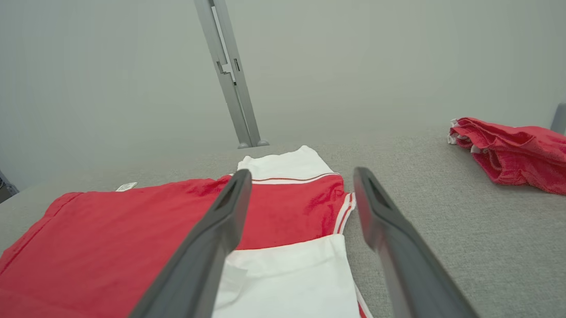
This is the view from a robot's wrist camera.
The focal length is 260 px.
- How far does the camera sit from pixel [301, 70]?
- Depth: 73.2cm.
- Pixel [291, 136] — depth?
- Approximately 83.6cm.
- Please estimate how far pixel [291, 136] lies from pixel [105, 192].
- roughly 53.5cm
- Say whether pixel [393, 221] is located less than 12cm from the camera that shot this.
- Yes
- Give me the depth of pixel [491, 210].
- Estimated at 25.3cm.
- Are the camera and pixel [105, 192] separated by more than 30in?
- No
